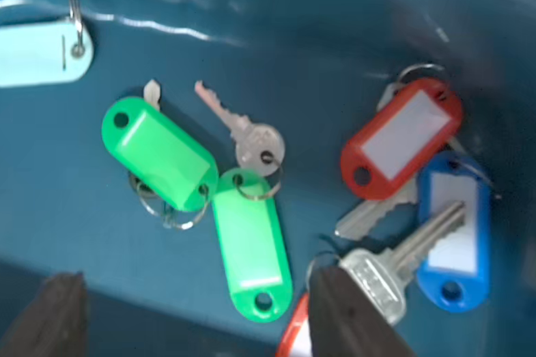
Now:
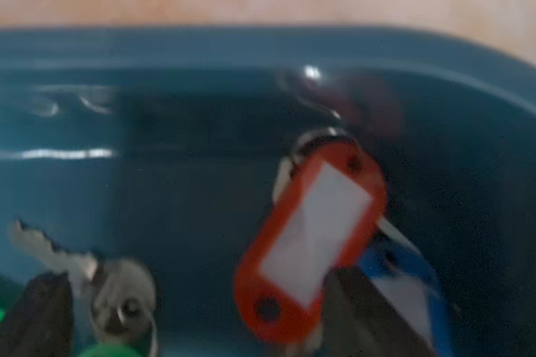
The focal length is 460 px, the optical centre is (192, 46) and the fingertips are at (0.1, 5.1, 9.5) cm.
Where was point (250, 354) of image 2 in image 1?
[344, 202]
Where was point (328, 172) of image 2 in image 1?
[421, 96]
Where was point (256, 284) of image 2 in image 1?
[357, 157]
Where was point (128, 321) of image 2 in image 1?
[262, 164]
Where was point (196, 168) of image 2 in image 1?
[326, 76]
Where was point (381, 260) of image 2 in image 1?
[447, 163]
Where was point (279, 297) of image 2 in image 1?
[372, 169]
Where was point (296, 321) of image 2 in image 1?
[381, 187]
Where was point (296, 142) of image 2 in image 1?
[402, 72]
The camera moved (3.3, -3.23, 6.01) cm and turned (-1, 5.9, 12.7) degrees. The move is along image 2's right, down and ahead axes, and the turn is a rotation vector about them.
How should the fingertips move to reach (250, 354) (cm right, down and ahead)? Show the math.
In image 1: (344, 202)
Lens distortion: small
Corrected for the turn = (344, 202) rotated by (1, -5.9, -12.7) degrees = (321, 158)
Disparity in y = 158 - 354 = -196 px
Pixels from centre = 158 - 46 = 112 px
Depth = (focal length * move down - pixels from centre * move ahead) / disparity = (460 * (-3.23) - 112 * 6.01) / (-196) = (-1485.8 - 673.12) / (-196) = -2158.92 / (-196) = 11.0 cm
Right of the camera ≈ 1.4 cm
Down from the camera ≈ 6.9 cm
From the fingertips = (right, down, depth) - fingertips = (1.4, 6.9, 11.0) - (0.1, 5.1, 9.5) = (1.3, 1.8, 1.5) cm
Would the fingertips close on that exact spot? no
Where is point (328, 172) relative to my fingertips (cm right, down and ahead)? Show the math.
In image 1: (421, 96)
Lens distortion: small
Corrected for the turn = (421, 96) rotated by (1, -5.9, -12.7) degrees = (369, 42)
Disparity in y = 42 - 172 = -130 px
Pixels from centre = 42 - 46 = -4 px
Depth = (focal length * move down - pixels from centre * move ahead) / disparity = (460 * (-3.23) - (-4) * 6.01) / (-130) = (-1485.8 - (-24.04)) / (-130) = -1461.76 / (-130) = 11.2 cm
Right of the camera ≈ 3.4 cm
Down from the camera ≈ 2.9 cm
From the fingertips = (right, down, depth) - fingertips = (3.4, 2.9, 11.2) - (0.1, 5.1, 9.5) = (3.3, -2.2, 1.7) cm
Would the fingertips close on that exact spot? no
